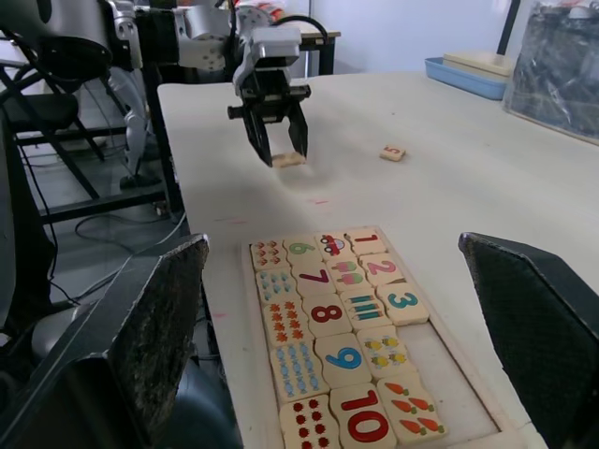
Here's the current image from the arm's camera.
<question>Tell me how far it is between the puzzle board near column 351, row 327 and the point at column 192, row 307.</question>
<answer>169 mm</answer>
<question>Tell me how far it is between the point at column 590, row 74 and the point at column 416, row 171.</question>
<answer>312 mm</answer>
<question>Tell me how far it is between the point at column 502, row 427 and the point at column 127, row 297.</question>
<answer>209 mm</answer>
